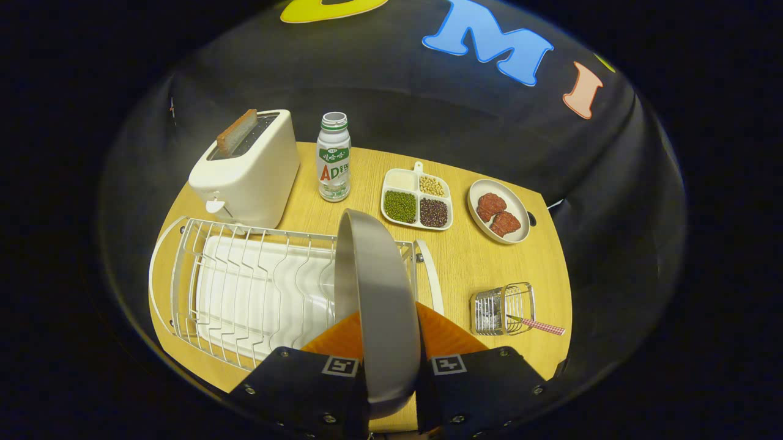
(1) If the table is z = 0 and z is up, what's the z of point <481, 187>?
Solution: 1.8 cm
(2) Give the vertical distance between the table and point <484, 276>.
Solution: 0.0 cm
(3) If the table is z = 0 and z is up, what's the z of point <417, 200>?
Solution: 1.7 cm
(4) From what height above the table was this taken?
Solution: 33.3 cm
